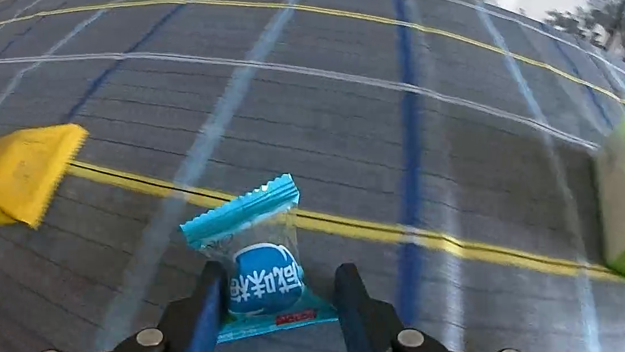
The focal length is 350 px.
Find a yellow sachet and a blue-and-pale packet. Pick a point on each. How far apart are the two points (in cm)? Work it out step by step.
Yellow sachet: at (10, 182), depth ≈ 13.2 cm
Blue-and-pale packet: at (249, 233), depth ≈ 11.4 cm
Offset across the image ≈ 12.2 cm
Depth offset = 13.2 - 11.4 = 1.8 cm
Total distance = sqrt(offset across the image^2 + depth offset^2) = sqrt(12.2^2 + 1.8^2) = 12.3 cm
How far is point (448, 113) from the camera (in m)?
0.185
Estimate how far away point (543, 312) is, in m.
0.106
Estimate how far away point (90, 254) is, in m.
0.127
